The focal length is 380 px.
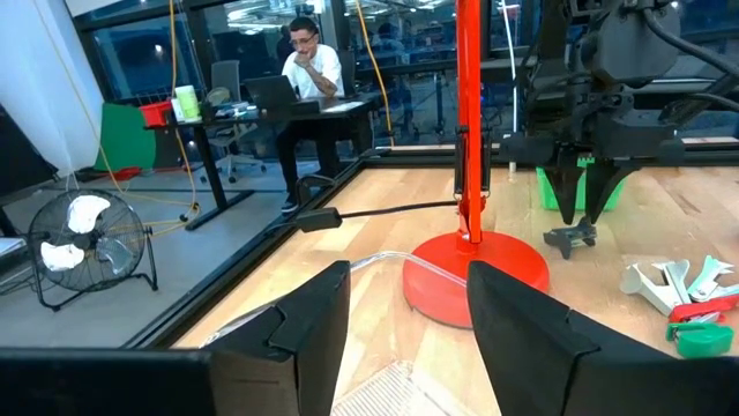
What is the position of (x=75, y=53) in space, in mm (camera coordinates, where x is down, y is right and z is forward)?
(-1542, -2905, 3614)

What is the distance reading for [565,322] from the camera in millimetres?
68

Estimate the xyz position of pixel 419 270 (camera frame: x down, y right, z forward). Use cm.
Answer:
(6.4, 5.0, 40.2)

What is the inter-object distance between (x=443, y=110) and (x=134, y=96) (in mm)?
3209

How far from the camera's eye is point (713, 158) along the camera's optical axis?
0.631 meters

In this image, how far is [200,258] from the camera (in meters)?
2.422

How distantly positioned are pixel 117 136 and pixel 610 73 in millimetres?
4403

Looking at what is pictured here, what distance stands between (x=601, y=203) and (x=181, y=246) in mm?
2713

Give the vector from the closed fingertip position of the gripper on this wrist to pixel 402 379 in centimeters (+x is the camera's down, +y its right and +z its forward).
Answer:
(11.9, 1.4, 19.6)

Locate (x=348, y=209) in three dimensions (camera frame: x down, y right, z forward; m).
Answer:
(-0.003, -0.043, 0.646)

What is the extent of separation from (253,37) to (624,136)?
12.326 ft

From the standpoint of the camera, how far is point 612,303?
0.358 m

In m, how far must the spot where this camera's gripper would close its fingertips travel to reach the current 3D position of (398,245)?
0.402

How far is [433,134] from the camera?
3.501m

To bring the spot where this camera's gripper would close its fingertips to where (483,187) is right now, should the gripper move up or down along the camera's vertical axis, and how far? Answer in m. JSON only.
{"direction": "up", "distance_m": 0.042}

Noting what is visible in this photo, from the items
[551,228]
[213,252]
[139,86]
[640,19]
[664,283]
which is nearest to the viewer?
[640,19]

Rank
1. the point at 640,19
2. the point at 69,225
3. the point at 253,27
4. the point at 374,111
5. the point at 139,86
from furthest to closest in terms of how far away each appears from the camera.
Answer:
the point at 139,86 → the point at 253,27 → the point at 374,111 → the point at 69,225 → the point at 640,19

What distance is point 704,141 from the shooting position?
0.693 metres

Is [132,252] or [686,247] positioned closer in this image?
[686,247]

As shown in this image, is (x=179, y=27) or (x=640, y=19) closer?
(x=640, y=19)

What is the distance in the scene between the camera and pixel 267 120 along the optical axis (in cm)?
232.1

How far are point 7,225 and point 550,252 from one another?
403.5cm

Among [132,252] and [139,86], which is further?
[139,86]

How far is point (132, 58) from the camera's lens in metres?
3.771

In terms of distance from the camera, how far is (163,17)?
3.604m

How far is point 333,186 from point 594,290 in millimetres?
471

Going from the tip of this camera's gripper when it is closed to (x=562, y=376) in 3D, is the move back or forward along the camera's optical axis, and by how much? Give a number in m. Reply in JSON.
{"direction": "back", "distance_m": 0.048}
